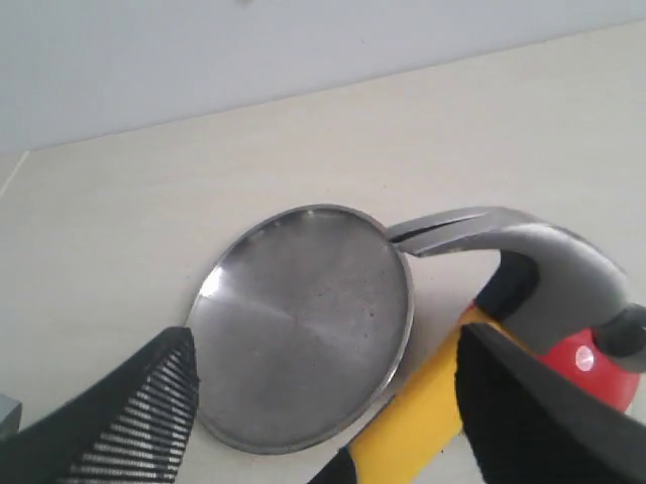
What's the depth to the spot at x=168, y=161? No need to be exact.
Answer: About 0.61 m
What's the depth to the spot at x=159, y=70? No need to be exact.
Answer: About 0.58 m
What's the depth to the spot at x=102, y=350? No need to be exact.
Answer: About 0.48 m
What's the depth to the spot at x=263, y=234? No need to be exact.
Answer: About 0.45 m
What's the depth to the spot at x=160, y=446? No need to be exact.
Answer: About 0.10 m
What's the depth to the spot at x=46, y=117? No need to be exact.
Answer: About 0.72 m
